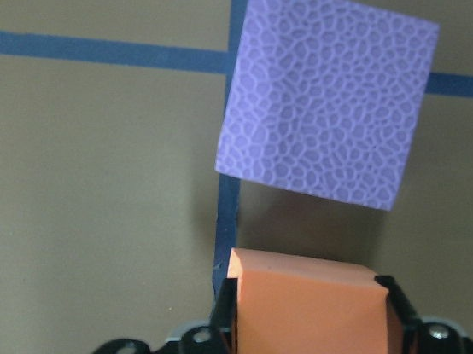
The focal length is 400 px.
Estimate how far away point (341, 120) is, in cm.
12.3
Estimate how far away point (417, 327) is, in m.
0.12
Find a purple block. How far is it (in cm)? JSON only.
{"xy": [330, 75], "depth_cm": 12.1}
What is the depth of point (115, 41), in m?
0.17
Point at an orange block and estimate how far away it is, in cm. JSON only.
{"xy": [313, 340], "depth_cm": 13.2}
